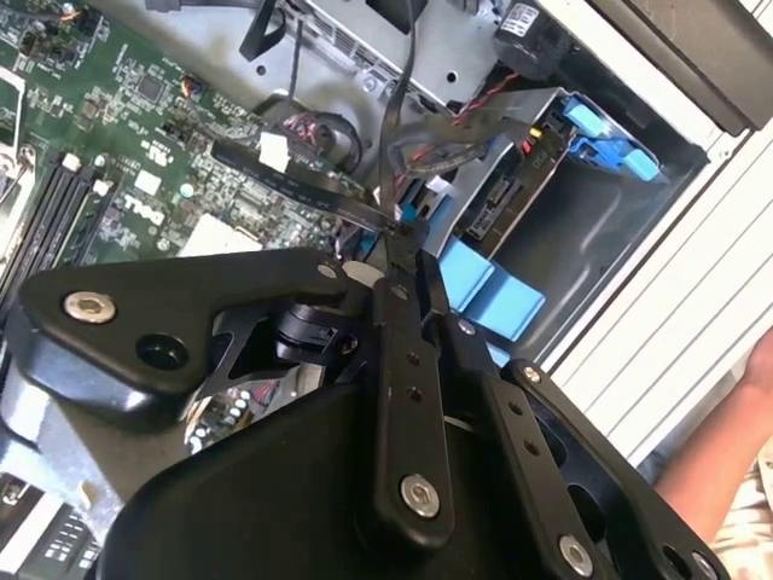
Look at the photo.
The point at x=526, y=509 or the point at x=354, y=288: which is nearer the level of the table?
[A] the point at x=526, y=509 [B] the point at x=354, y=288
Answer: [B]
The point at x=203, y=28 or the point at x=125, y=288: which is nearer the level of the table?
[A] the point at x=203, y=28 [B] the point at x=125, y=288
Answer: [A]
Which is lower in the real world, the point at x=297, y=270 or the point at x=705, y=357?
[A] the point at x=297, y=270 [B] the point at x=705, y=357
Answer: [B]
